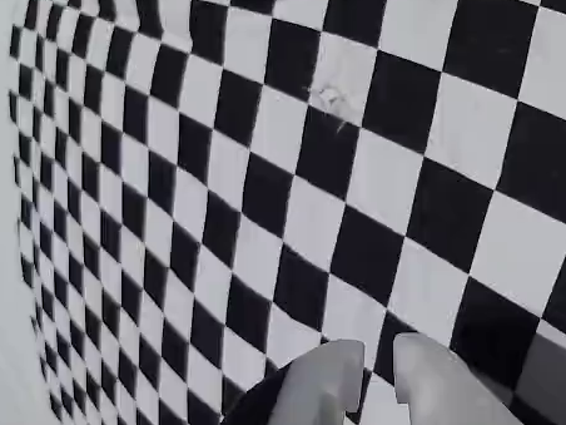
nearest pick (pixel x=213, y=114, pixel x=80, y=354): Pixel x=213, y=114
pixel x=216, y=227 camera distance: 0.223 m
pixel x=100, y=36 depth value: 0.271 m
pixel x=30, y=83 distance from viewpoint: 0.352 m
depth reading for pixel x=342, y=151: 0.173 m
